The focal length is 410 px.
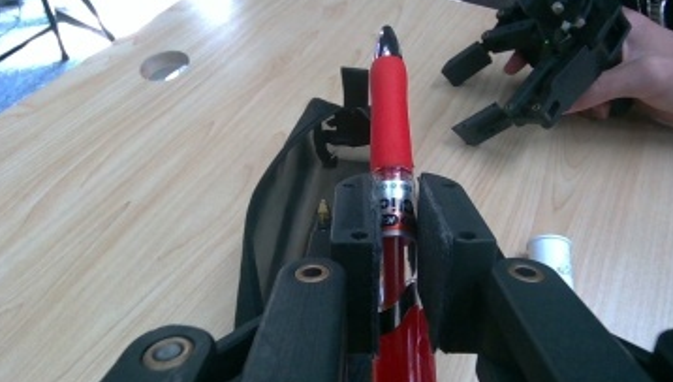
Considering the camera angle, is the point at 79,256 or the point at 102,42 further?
the point at 102,42

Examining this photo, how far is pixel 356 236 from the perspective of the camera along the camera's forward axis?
0.079 meters

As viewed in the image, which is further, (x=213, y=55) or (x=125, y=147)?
(x=213, y=55)

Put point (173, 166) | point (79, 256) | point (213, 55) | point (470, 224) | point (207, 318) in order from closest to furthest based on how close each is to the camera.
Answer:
1. point (470, 224)
2. point (207, 318)
3. point (79, 256)
4. point (173, 166)
5. point (213, 55)

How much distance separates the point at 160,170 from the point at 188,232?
7.0 cm

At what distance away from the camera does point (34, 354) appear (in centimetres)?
24.8

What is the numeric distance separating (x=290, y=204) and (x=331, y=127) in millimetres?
65

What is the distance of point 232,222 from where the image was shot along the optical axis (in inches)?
11.65

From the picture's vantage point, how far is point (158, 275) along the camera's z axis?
274 millimetres

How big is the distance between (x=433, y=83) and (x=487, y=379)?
1.103 ft

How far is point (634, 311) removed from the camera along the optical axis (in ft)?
0.778

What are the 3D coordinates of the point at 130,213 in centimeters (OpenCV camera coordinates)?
(-15.2, 1.7, 30.8)

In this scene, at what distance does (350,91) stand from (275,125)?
3.94 inches

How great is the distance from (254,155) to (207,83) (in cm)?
11.1

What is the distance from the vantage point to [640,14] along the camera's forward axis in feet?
1.011

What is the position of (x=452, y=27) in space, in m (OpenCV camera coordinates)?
(0.124, -0.175, 0.429)

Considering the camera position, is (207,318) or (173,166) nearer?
(207,318)

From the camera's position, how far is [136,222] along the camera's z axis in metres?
0.302

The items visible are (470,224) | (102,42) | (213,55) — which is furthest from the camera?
(102,42)

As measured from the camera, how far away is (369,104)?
290 mm

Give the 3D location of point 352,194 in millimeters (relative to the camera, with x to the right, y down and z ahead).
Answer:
(4, 1, 95)

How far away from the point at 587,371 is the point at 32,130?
448 mm

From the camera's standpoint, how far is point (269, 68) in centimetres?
40.4
